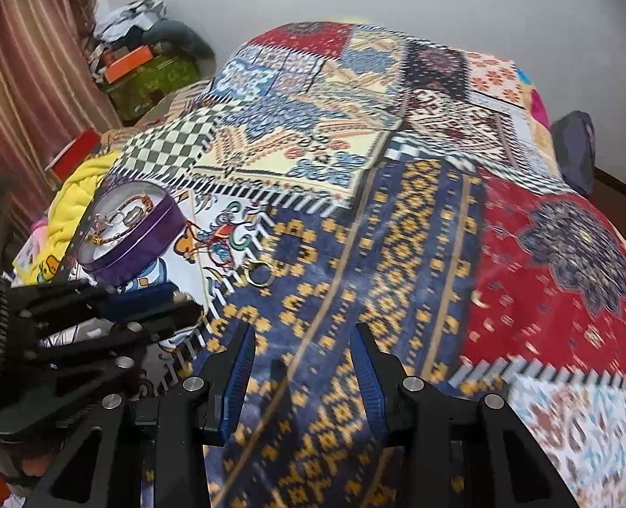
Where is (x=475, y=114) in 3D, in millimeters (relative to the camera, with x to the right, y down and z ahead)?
(299, -256, 400)

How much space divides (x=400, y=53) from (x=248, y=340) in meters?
0.65

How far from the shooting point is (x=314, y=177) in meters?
0.20

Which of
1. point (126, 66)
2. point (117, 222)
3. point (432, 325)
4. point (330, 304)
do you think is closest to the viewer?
point (432, 325)

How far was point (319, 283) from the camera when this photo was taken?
7.13 inches

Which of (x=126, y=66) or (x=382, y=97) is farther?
(x=126, y=66)

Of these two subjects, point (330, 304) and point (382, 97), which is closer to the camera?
point (330, 304)

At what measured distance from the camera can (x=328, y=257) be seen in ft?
0.61

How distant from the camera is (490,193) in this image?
174 millimetres

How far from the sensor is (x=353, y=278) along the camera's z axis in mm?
178

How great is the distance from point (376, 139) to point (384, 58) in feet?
1.35

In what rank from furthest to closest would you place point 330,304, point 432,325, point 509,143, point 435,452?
point 509,143, point 330,304, point 432,325, point 435,452

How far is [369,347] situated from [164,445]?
2.99 inches

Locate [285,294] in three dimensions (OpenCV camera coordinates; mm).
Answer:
(-18, 26, 178)

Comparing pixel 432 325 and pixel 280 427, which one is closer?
pixel 280 427

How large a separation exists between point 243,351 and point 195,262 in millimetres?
122

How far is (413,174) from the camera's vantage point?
7.46 inches

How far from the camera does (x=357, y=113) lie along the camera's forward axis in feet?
1.03

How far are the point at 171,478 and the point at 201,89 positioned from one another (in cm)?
113.3

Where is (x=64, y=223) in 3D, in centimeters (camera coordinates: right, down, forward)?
(-46.9, -6.3, 37.1)

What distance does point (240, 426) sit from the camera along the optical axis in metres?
0.13

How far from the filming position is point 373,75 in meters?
0.46

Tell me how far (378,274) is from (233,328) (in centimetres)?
9.6
